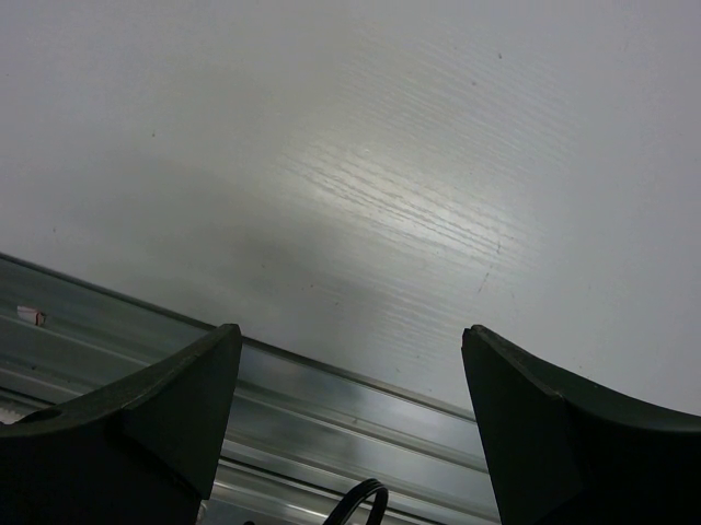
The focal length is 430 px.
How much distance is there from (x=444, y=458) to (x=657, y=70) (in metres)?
0.25

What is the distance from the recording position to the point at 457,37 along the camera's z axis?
0.22m

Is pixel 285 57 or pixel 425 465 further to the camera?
pixel 425 465

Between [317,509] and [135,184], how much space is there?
0.676 ft

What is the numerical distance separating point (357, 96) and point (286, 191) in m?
0.06

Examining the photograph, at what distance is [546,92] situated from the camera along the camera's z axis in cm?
22.7

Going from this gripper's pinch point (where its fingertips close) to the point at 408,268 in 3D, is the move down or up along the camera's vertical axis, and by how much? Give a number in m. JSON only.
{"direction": "up", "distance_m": 0.021}

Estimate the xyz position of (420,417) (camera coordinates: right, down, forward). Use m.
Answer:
(0.035, 0.086, 0.248)

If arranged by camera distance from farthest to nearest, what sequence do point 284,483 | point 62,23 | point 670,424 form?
point 284,483
point 62,23
point 670,424

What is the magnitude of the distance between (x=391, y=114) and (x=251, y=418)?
18.1cm

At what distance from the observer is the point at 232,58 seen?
21.1 centimetres

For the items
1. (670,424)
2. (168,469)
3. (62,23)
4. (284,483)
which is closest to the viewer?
(670,424)

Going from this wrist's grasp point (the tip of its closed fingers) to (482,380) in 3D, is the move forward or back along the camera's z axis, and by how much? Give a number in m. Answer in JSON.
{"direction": "back", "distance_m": 0.023}

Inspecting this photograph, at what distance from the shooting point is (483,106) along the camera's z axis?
22.5cm

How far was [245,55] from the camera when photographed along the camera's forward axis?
0.21m

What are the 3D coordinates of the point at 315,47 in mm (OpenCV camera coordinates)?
(-21, -110, 214)

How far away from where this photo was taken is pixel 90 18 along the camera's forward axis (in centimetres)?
20.3

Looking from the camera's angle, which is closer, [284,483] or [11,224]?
[11,224]

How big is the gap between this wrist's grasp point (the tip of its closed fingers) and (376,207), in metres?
0.10

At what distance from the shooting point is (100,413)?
0.07 m

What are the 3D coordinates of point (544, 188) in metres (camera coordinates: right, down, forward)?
(0.102, -0.043, 0.234)

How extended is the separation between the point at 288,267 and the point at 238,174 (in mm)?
54

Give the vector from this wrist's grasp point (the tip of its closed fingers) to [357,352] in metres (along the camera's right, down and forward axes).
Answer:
(0.002, 0.025, 0.089)

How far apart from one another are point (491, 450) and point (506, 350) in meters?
0.03

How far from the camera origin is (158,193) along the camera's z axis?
21.6 cm

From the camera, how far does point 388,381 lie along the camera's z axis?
0.24 meters

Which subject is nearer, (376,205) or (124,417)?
(124,417)
